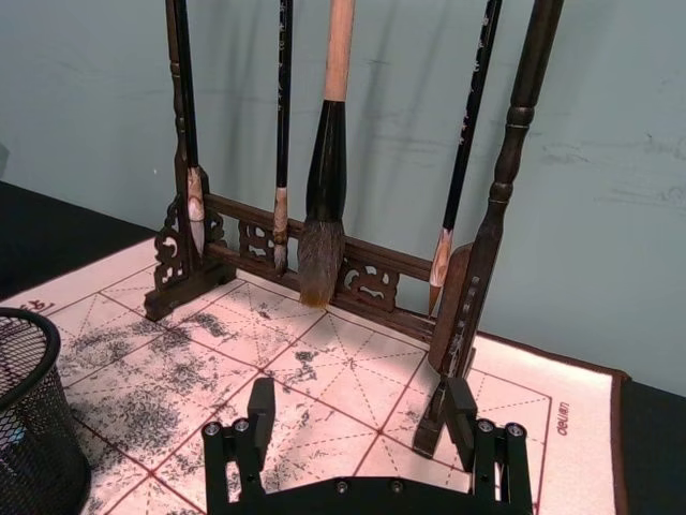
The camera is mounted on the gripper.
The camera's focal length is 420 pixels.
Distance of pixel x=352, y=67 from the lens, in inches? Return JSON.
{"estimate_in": 14.7}
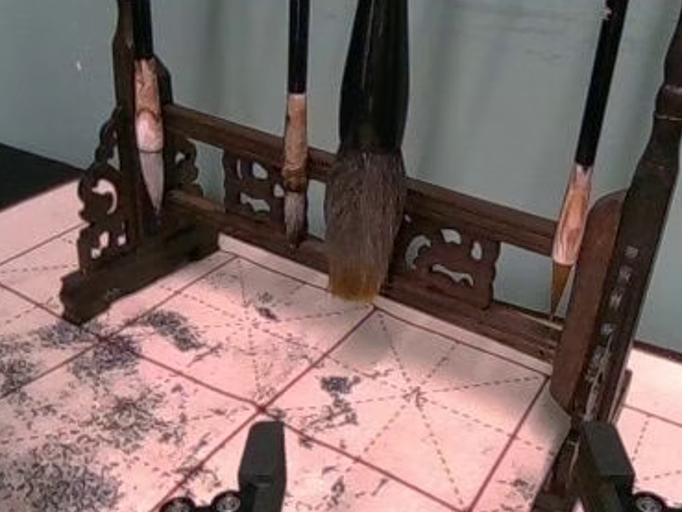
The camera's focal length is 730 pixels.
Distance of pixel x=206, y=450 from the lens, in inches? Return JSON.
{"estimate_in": 12.4}
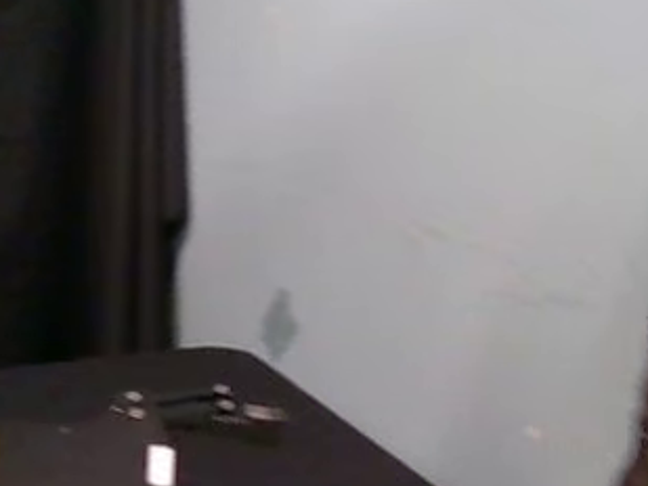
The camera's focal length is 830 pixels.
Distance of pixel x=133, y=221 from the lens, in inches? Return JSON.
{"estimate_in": 39.3}
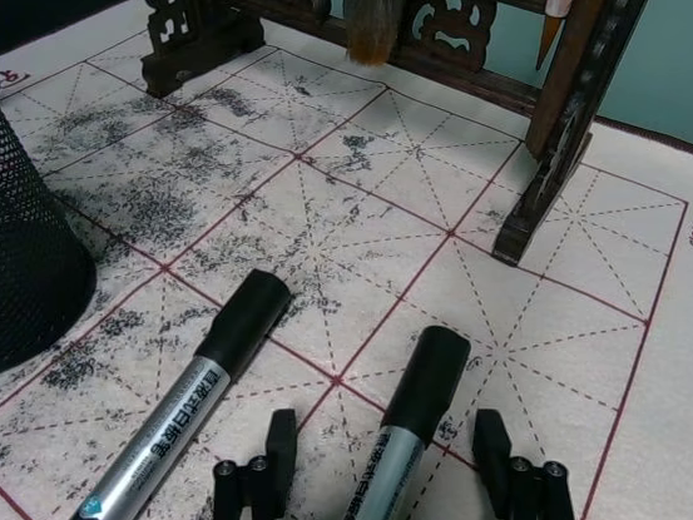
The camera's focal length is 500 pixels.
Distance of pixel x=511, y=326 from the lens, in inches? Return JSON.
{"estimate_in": 8.6}
